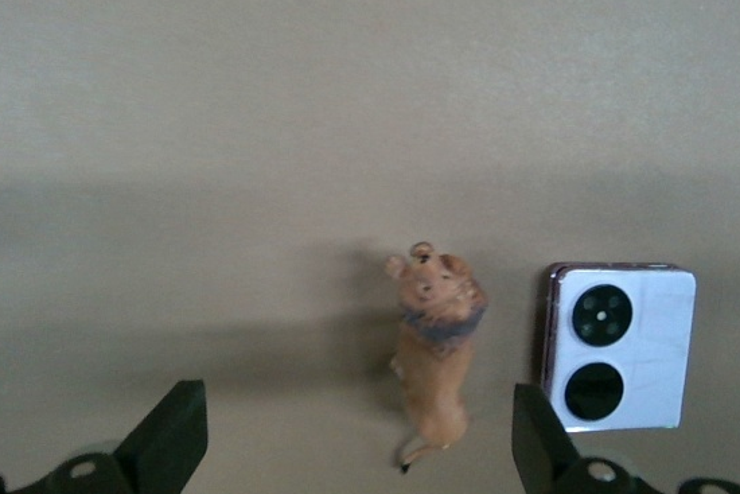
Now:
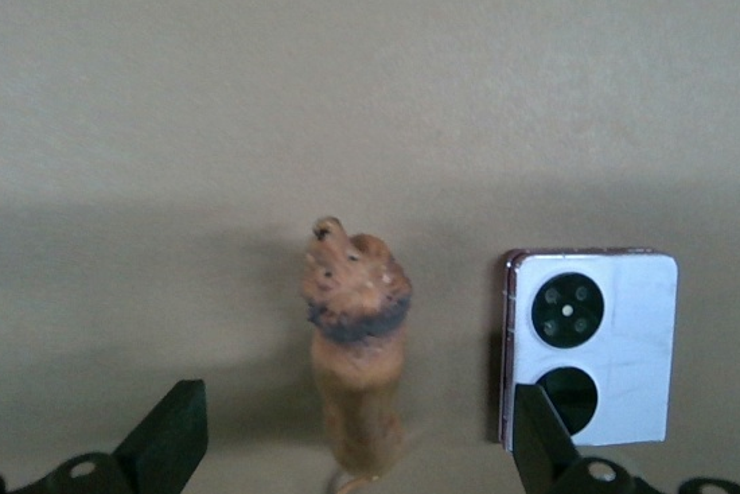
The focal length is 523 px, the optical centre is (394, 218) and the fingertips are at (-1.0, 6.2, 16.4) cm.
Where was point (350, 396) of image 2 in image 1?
[430, 381]
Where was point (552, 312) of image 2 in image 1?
[588, 317]
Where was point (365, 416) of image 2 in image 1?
[440, 397]
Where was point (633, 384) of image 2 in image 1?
[653, 378]
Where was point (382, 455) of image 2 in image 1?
[452, 429]
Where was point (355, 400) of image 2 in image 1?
[434, 384]
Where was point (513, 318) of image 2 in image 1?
[556, 320]
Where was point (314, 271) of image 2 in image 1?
[412, 283]
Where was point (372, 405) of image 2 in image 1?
[447, 388]
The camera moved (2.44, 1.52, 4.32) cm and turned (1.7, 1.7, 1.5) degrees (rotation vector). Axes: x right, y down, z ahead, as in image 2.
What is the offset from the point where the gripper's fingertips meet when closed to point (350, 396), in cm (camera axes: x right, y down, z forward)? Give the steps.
In image 1: (430, 381)
Lens distortion: small
Without the rotation = (430, 381) rotated by (-1.7, -1.7, -1.5) degrees = (419, 397)
Parallax in x = 419 − 350 = 69 px
Pixels from centre = 419 − 394 = 25 px
Depth = (focal length × move right − pixels from centre × move ahead) / parallax = (523 × 2.44 − 25 × 4.32) / 69 = (1276.12 − 108) / 69 = 1168.12 / 69 = 16.9 cm
Right of the camera = (x − centre x) × depth / focal length = (350 − 394) × 16.9 / 523 = -1.4 cm
Down from the camera = (y − centre y) × depth / focal length = (396 − 218) × 16.9 / 523 = 5.8 cm
Offset = (right, down, depth) − fingertips = (-1.4, 5.8, 16.9) − (-1.0, 6.2, 16.4) = (-0.4, -0.4, 0.5) cm
Would the fingertips close on that exact spot? maybe
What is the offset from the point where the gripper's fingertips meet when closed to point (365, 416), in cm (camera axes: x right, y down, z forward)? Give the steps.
In image 1: (440, 397)
Lens distortion: small
Without the rotation = (440, 397) rotated by (-1.7, -1.7, -1.5) degrees = (430, 413)
Parallax in x = 430 − 365 = 65 px
Pixels from centre = 430 − 394 = 36 px
Depth = (focal length × move right − pixels from centre × move ahead) / parallax = (523 × 2.44 − 36 × 4.32) / 65 = (1276.12 − 155.52) / 65 = 1120.6 / 65 = 17.2 cm
Right of the camera = (x − centre x) × depth / focal length = (365 − 394) × 17.2 / 523 = -1.0 cm
Down from the camera = (y − centre y) × depth / focal length = (416 − 218) × 17.2 / 523 = 6.5 cm
Offset = (right, down, depth) − fingertips = (-1.0, 6.5, 17.2) − (-1.0, 6.2, 16.4) = (0.0, 0.3, 0.8) cm
Would the fingertips close on that exact spot? maybe
